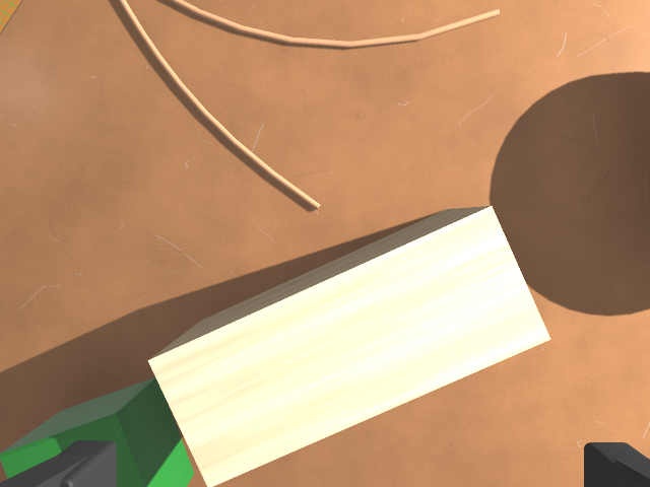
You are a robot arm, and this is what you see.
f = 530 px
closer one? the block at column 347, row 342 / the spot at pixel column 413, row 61 The block at column 347, row 342, by the look of it.
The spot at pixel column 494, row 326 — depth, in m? Maybe 0.196 m.
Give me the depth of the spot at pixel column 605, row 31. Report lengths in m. 0.267 m, roughly.
